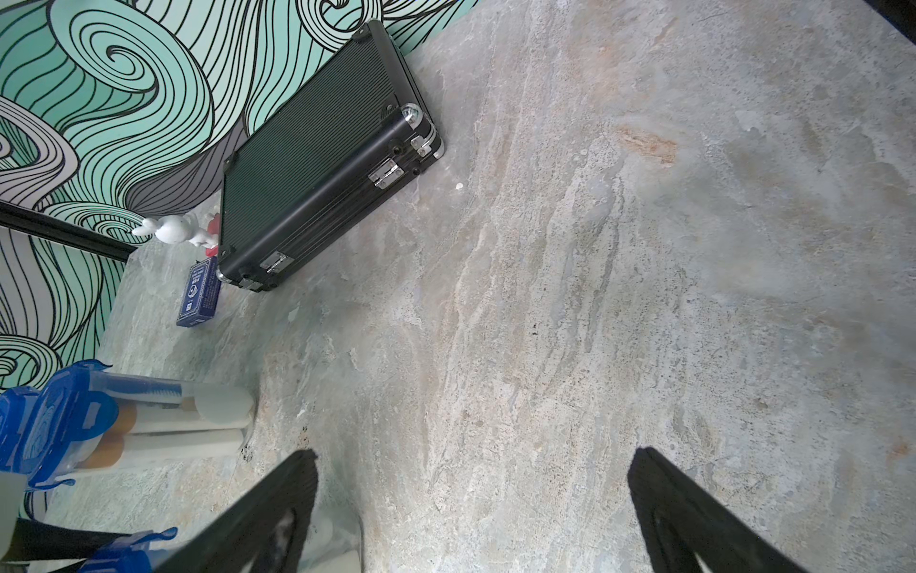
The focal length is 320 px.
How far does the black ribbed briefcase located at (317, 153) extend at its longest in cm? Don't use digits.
twenty-nine centimetres
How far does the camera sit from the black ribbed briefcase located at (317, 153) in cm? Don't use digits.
thirty-six centimetres
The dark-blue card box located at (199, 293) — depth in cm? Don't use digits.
forty-seven centimetres
